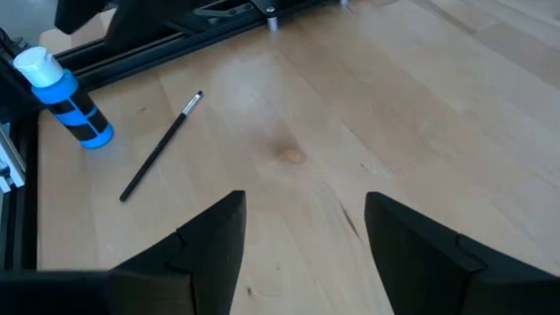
What's the depth of the surface at (363, 110) in this frame?
0.312 m
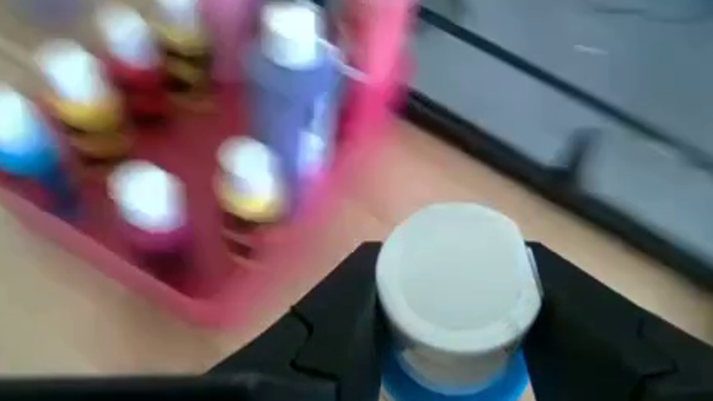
What's the depth of the surface at (463, 214) in this frame?
0.093 m
